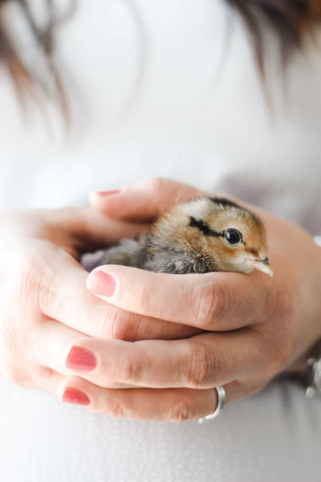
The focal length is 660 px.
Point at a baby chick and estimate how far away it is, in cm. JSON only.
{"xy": [197, 240], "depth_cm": 25.4}
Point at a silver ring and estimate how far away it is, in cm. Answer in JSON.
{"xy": [219, 404], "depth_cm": 26.3}
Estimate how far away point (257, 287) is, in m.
0.251
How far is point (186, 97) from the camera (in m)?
0.365
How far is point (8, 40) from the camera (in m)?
0.354
